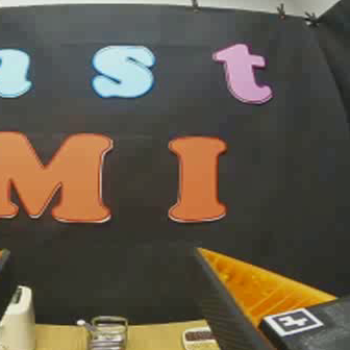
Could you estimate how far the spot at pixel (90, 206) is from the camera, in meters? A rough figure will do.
Somewhere near 0.93 m.
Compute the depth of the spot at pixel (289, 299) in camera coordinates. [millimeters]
Its depth is about 106 mm.
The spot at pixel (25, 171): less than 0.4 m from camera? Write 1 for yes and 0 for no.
0
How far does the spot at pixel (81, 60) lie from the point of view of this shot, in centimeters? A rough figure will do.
Close to 100 cm.
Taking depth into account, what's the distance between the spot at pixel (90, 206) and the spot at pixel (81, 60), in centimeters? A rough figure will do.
~53 cm
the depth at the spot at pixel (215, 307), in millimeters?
Roughly 118 mm from the viewpoint.
